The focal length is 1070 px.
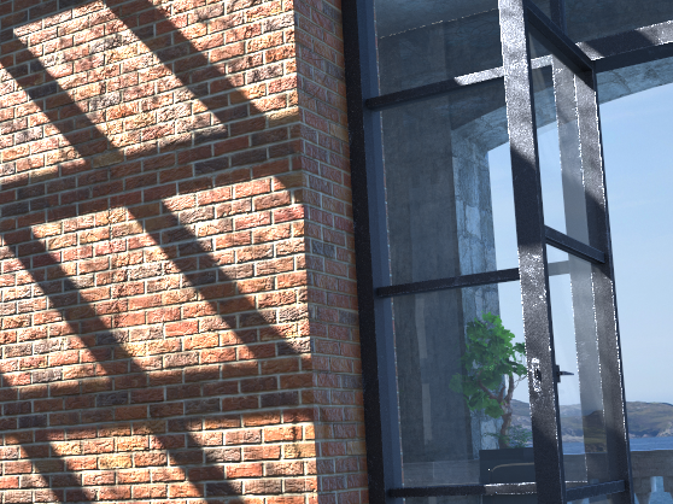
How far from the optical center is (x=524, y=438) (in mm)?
4101

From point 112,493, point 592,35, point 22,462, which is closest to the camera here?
point 592,35

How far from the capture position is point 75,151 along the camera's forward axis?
4.86 metres

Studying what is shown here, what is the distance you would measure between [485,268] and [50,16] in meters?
2.38

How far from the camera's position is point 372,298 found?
14.5ft

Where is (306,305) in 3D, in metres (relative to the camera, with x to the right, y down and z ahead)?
(-0.11, 0.21, 4.13)

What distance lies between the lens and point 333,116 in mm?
4512

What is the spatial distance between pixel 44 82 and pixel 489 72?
208 centimetres

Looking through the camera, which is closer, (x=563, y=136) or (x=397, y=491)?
(x=563, y=136)

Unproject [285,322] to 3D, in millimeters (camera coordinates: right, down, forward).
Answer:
(-200, 276, 4162)

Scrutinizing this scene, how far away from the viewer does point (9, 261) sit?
4978 millimetres

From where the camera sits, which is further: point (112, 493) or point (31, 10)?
point (31, 10)

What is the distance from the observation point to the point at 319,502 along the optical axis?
13.1 feet

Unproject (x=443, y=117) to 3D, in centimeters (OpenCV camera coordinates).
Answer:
(44, -56, 447)

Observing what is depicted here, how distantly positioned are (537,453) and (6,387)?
270 centimetres

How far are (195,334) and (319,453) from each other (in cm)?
75

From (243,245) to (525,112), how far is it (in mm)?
1408

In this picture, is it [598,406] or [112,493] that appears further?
[112,493]

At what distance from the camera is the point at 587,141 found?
159 inches

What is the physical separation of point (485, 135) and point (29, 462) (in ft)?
8.05

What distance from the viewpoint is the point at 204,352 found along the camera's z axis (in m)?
4.34

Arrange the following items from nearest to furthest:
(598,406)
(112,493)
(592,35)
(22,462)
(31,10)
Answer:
1. (598,406)
2. (592,35)
3. (112,493)
4. (22,462)
5. (31,10)

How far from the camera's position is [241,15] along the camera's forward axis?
14.7 ft
